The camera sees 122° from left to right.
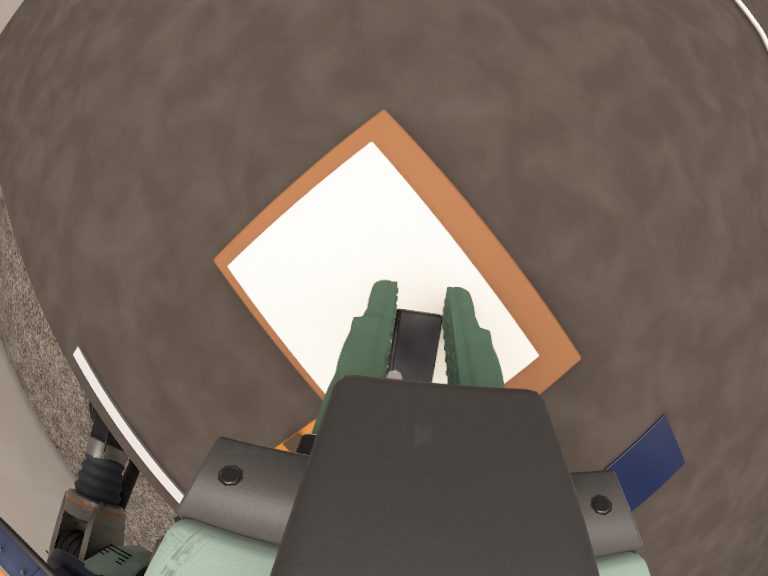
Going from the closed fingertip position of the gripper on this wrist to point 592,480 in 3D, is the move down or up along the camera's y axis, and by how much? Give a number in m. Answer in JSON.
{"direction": "down", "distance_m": 0.032}

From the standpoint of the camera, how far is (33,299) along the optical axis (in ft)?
3.458

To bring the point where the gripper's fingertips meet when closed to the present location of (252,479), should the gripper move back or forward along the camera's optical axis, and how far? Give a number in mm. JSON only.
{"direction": "back", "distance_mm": 114}

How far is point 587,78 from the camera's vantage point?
0.691 ft

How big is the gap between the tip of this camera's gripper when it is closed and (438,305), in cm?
6.0

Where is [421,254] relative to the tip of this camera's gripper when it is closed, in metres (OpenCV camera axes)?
(0.006, -0.026, 0.055)

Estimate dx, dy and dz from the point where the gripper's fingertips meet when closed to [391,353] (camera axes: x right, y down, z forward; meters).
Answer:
(-0.014, 0.026, 0.003)

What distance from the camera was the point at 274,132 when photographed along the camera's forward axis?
23.1 centimetres

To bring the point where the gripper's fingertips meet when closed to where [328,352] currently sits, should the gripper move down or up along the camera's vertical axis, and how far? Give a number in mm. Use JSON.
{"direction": "down", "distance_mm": 37}

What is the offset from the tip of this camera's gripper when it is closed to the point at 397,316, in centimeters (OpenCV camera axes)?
(-1.1, 0.8, 0.1)

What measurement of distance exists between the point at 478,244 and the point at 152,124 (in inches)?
10.97

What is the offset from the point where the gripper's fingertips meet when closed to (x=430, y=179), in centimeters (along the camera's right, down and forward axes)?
(1.3, -7.5, 5.3)

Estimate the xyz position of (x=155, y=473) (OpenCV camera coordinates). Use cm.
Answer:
(-21.4, 17.3, 25.7)

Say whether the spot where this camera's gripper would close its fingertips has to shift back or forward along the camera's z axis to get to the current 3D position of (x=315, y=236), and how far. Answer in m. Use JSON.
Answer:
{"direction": "forward", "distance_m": 0.059}

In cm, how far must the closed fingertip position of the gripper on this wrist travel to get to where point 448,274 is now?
6.1

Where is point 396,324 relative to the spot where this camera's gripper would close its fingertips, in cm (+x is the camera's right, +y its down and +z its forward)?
(-1.1, 1.2, 0.1)

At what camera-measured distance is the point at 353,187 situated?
8.78 inches

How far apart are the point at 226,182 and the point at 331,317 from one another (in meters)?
0.125

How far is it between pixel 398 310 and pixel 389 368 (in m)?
0.029

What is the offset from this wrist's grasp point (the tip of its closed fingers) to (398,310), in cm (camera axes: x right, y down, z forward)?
(-1.0, 0.5, 0.1)
